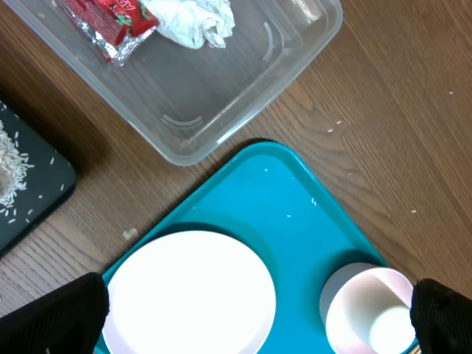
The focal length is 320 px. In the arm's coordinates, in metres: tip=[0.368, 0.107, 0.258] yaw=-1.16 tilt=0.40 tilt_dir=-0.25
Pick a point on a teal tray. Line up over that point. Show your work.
Teal tray: pixel (263, 202)
Going straight down, the gripper lands at: (198, 175)
Error right in the image ≈ 0.072 m
Error up in the image ≈ -0.032 m
Image right, in the arm's axes = (cos(yaw), sin(yaw)) = (cos(-1.16), sin(-1.16)) = (0.399, -0.917)
Image up, in the arm's axes = (-sin(yaw), cos(yaw)) = (0.917, 0.399)
Move = error right · image right + error up · image up = 0.072 · (0.399, -0.917) + (-0.032) · (0.917, 0.399) = (-0.001, -0.079) m
New position = tip + move = (0.368, 0.107) + (-0.001, -0.079) = (0.367, 0.028) m
Length of the move = √((-0.001)² + (-0.079)²) = 0.079 m
Lined up to begin with (within 0.02 m)? 0.079 ≥ 0.02, so no
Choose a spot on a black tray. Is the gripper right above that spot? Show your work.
Black tray: pixel (50, 177)
Going straight down, the gripper lands at: (198, 175)
Error right in the image ≈ -0.143 m
Error up in the image ≈ 0.003 m
Image right, in the arm's axes = (cos(yaw), sin(yaw)) = (cos(-1.16), sin(-1.16)) = (0.399, -0.917)
Image up, in the arm's axes = (-sin(yaw), cos(yaw)) = (0.917, 0.399)
Move = error right · image right + error up · image up = -0.143 · (0.399, -0.917) + 0.003 · (0.917, 0.399) = (-0.054, 0.132) m
New position = tip + move = (0.368, 0.107) + (-0.054, 0.132) = (0.314, 0.239) m
Length of the move = √((-0.054)² + 0.132²) = 0.143 m
Lined up (within 0.02 m)? 0.143 ≥ 0.02, so no
